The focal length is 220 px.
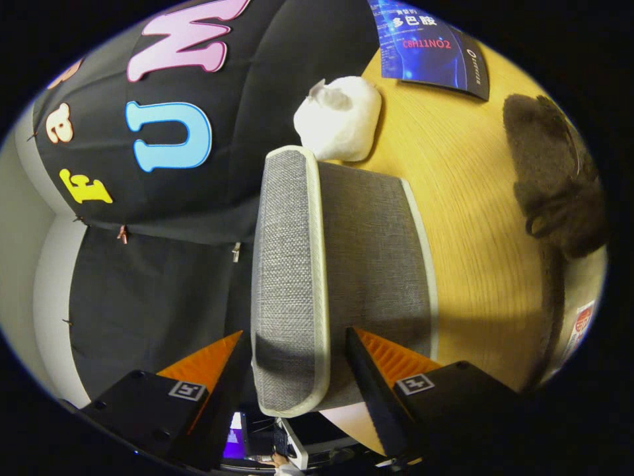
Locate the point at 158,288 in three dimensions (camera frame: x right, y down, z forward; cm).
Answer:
(-79.4, 28.7, 84.8)

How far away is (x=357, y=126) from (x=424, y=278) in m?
0.239

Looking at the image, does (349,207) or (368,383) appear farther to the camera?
(349,207)

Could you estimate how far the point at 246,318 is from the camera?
0.925m

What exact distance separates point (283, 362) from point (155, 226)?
118.2 centimetres

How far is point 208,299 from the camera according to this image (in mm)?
913

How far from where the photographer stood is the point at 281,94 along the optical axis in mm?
439

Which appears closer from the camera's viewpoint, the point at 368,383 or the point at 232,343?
the point at 368,383

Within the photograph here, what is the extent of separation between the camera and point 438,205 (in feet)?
0.674

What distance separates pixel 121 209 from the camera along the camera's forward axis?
78.9 cm

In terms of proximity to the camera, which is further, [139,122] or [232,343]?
[139,122]

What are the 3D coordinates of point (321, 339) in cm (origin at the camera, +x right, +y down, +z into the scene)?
(0.4, 6.6, 11.0)

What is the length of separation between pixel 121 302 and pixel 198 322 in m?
0.473

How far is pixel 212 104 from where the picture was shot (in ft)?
1.412

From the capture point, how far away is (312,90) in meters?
0.226

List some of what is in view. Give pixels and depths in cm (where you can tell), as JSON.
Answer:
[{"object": "storage box", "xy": [371, 252], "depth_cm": 17.8}, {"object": "white fluffy shoe", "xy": [339, 119], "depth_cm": 25.8}, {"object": "dark brown fluffy shoe", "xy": [556, 172]}, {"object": "blue printed card", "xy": [430, 43]}]

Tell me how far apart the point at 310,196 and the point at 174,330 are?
1076 mm

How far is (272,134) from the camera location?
1.864 feet
